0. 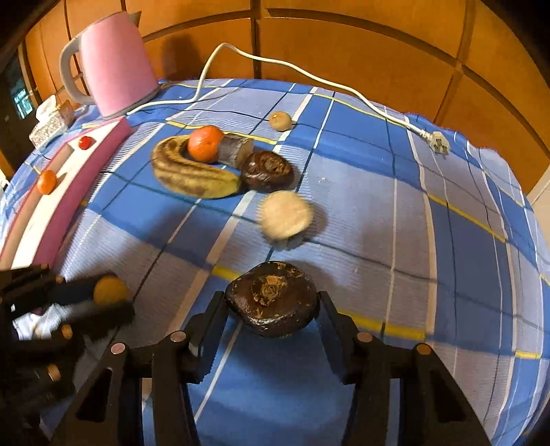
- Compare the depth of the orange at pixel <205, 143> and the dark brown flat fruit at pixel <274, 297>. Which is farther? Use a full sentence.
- Of the orange at pixel <205, 143> and the dark brown flat fruit at pixel <274, 297>, the camera is farther from the orange.
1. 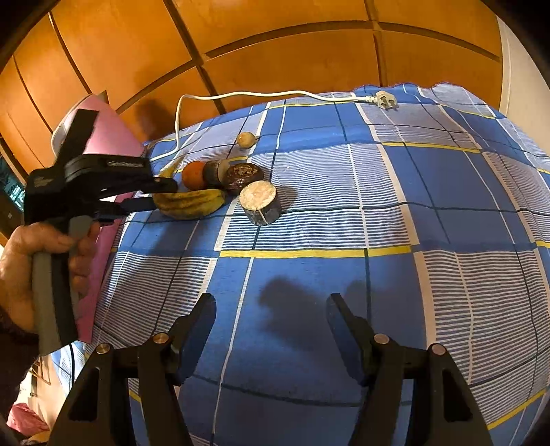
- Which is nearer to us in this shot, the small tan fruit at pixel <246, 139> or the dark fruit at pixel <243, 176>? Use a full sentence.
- Checking the small tan fruit at pixel <246, 139> against the dark fruit at pixel <243, 176>, the one with less depth is the dark fruit.
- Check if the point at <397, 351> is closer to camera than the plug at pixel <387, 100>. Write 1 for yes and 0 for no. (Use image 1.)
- 1
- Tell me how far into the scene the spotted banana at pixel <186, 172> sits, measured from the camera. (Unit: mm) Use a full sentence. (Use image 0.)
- The distance between the camera and the spotted banana at pixel <186, 172> comes out to 158 mm.
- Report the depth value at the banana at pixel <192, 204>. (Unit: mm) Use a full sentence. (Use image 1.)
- The z-distance from the camera to the banana at pixel <192, 204> is 218 mm.
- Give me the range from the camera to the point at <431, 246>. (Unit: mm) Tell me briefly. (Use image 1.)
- The depth of the point at <431, 246> is 131 mm.
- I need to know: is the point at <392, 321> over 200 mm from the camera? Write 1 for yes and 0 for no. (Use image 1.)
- 0
